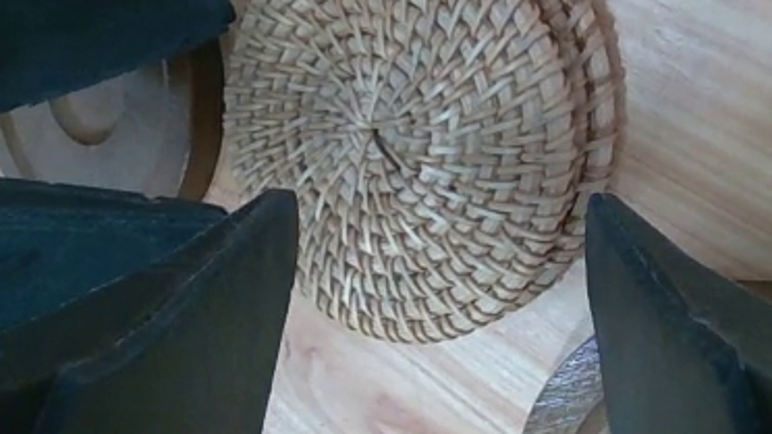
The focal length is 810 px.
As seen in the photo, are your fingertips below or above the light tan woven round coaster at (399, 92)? below
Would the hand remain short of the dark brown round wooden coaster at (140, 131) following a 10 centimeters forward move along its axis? no
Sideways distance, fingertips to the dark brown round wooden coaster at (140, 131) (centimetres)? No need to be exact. left 9 centimeters
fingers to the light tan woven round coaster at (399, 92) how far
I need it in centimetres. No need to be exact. ~4 centimeters
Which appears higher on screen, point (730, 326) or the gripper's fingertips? the gripper's fingertips
